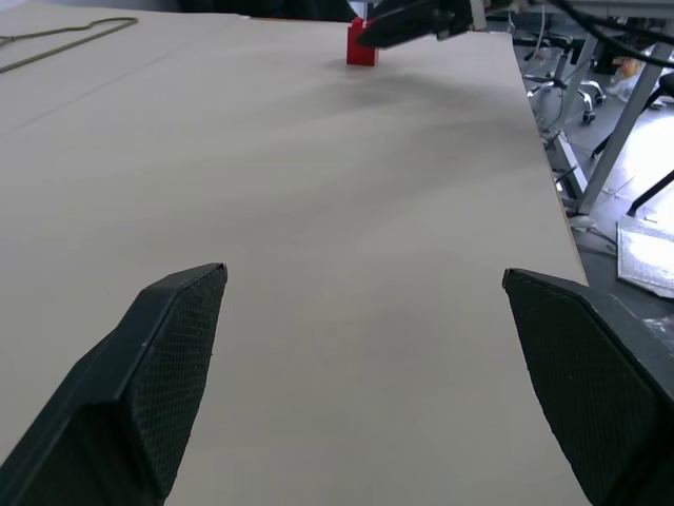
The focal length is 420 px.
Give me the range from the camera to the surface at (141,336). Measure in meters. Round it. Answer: 0.06 m
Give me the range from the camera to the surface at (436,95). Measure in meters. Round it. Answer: 0.37 m
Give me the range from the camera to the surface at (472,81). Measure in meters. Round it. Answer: 0.40 m
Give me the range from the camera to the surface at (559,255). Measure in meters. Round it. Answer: 0.21 m
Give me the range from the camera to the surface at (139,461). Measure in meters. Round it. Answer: 0.06 m
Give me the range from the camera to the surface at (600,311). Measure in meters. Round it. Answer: 0.07 m
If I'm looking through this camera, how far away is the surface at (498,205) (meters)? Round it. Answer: 0.24 m
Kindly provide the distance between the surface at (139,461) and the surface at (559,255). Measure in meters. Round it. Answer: 0.20 m
